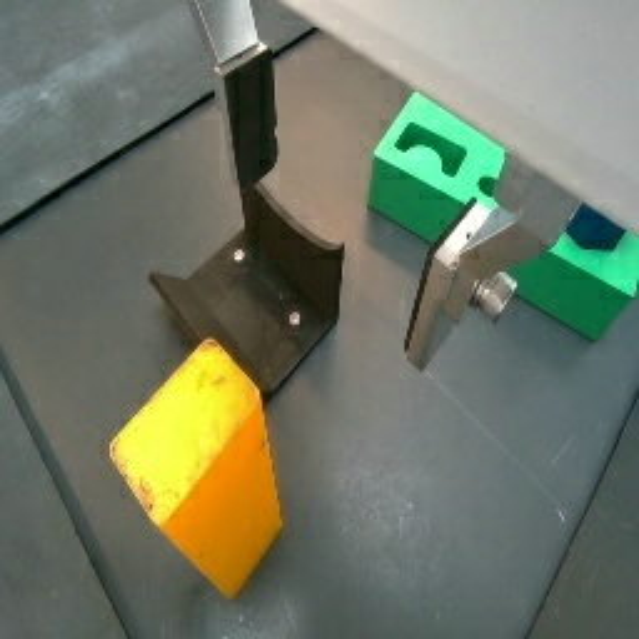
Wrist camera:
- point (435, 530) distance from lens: 270 millimetres
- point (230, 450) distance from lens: 146 millimetres
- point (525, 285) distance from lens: 347 millimetres
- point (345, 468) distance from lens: 289 millimetres
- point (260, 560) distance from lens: 261 millimetres
